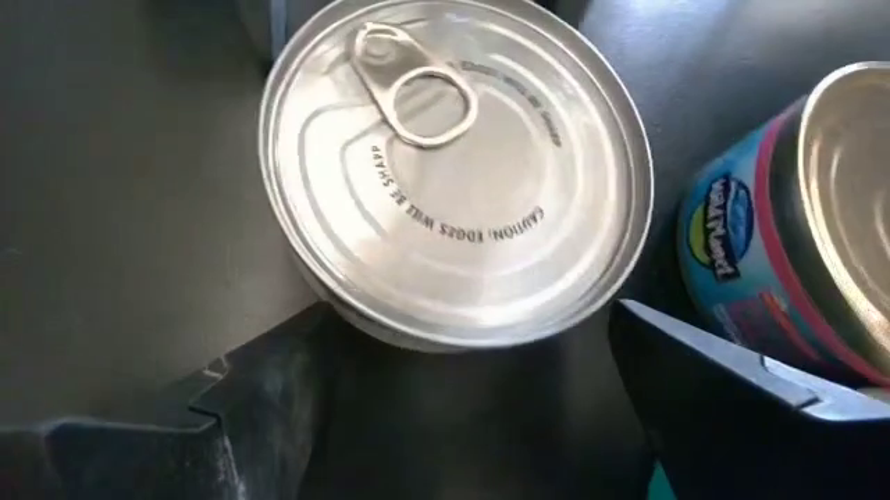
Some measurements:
**Where is the tin at 455,160 vertically relative to where my hand is pointing, in the wrist camera image? Answer in cm. Tell me briefly.**
Just 4.0cm up.

**Where is the silver lid at 844,125 vertically relative to where my hand is pointing, in the wrist camera image? Answer in cm. Tell me briefly.**
Just 4.6cm up.

**left or right for the silver lid at 844,125
Tell me briefly.**
It's right for the silver lid at 844,125.

**Quick one: lateral offset from the jaws to the tin at 455,160? Answer in cm. Tell me briefly.**
0.8cm to the left.

**Along the tool's pointing axis, how far past the tip is the silver lid at 844,125? Answer in cm. Tell me briefly.**
Around 1.6cm to go.

